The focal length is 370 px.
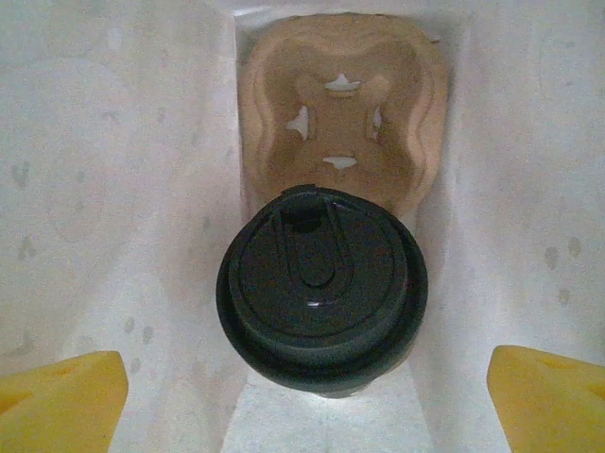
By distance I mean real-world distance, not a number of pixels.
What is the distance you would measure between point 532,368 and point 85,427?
9.6cm

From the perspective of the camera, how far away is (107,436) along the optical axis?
0.284 feet

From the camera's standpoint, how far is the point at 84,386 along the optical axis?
0.08 meters

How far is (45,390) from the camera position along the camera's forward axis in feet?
0.23

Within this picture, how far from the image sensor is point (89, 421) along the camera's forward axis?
3.14 inches

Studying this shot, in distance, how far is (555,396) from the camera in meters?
0.07

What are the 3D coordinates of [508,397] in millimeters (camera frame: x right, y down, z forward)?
(48, 40, 86)

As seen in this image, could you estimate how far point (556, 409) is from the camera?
0.07 meters

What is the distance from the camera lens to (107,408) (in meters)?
0.09

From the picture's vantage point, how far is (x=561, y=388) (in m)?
0.07

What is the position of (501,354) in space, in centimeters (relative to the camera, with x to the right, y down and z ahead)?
(4.8, 3.1, 8.8)

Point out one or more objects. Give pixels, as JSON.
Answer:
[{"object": "paper bag", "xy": [113, 189]}, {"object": "takeout coffee", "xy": [321, 293]}, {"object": "moulded brown cup carrier", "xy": [340, 104]}]
